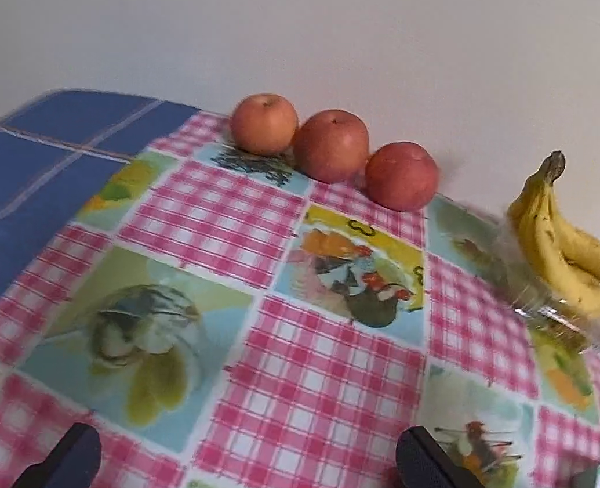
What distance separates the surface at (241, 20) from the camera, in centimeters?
36 centimeters
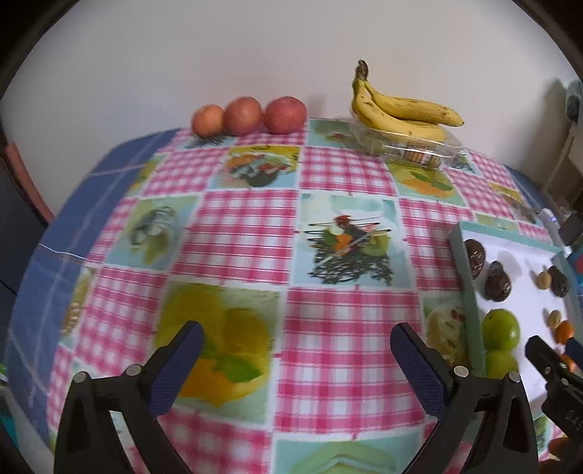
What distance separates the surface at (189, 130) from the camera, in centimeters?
40 centimeters
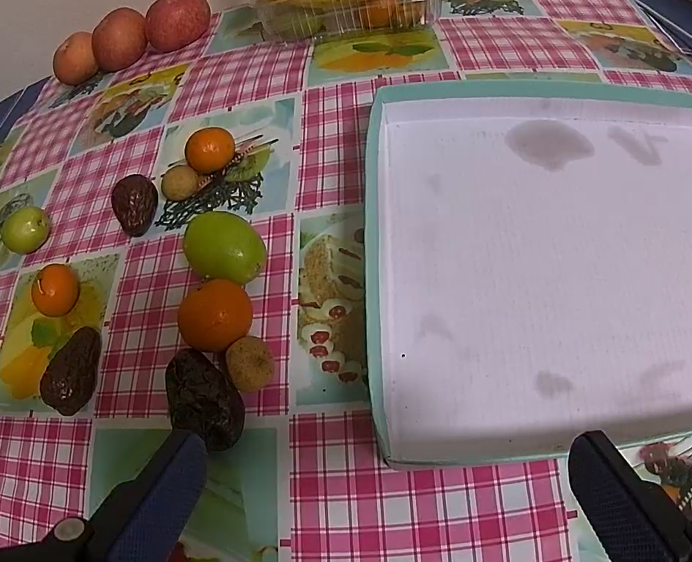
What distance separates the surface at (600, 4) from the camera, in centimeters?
37 centimeters
